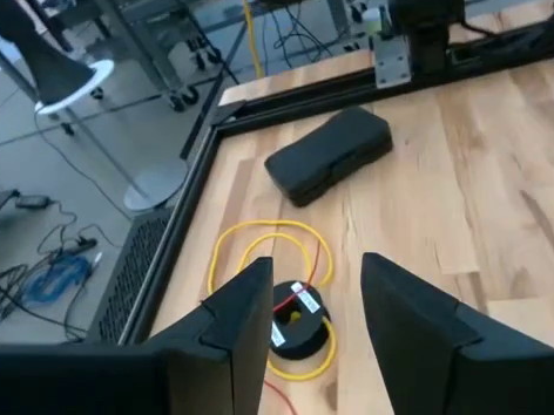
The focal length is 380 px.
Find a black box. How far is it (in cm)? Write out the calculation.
Position in the image: (331, 151)
Endpoints: (278, 187), (382, 119)
Size in pixels = sqrt((382 - 278)**2 + (187 - 119)**2) = 124 px
Physical size ~ 16.0 cm
Distance from the camera = focal length * physical size / size in pixels = 380 * 16.0 / 124 = 49.0 cm
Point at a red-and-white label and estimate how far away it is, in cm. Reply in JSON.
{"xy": [308, 300], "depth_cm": 35.6}
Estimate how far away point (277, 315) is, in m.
0.356
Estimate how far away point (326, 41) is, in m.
2.299
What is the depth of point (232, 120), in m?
0.674
